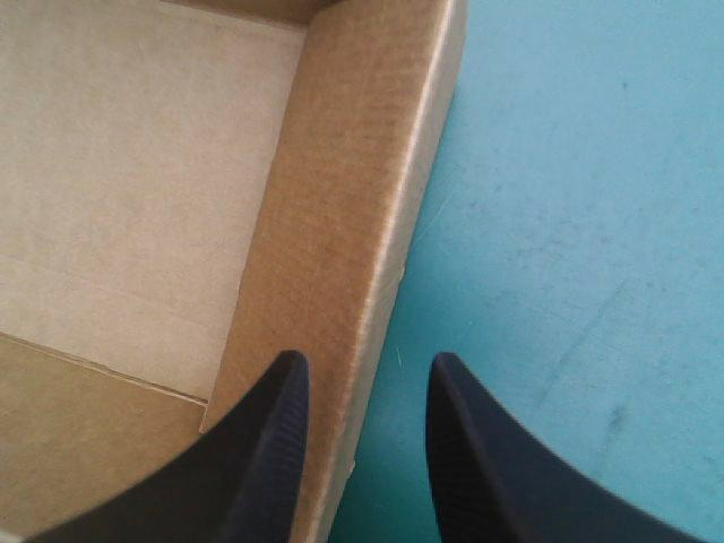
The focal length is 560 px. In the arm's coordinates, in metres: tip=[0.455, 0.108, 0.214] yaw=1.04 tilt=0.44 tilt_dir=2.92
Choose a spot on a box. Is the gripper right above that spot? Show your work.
Box: pixel (195, 147)
Spot straight below the gripper: (403, 332)
Offset right in the picture ≈ -0.103 m
Offset up in the picture ≈ 0.086 m
Picture right, in the arm's axes = (cos(yaw), sin(yaw)) = (cos(1.04), sin(1.04)) = (0.506, 0.862)
Picture up, in the arm's axes = (-sin(yaw), cos(yaw)) = (-0.862, 0.506)
Move = offset right × picture right + offset up × picture up = -0.103 × (0.506, 0.862) + 0.086 × (-0.862, 0.506) = (-0.126, -0.045) m
Goal = tip + move = (0.455, 0.108) + (-0.126, -0.045) = (0.329, 0.063) m
Distance to move = √((-0.126)² + (-0.045)²) = 0.134 m
Lined up (within 0.02 m)? 0.134 ≥ 0.02, so no
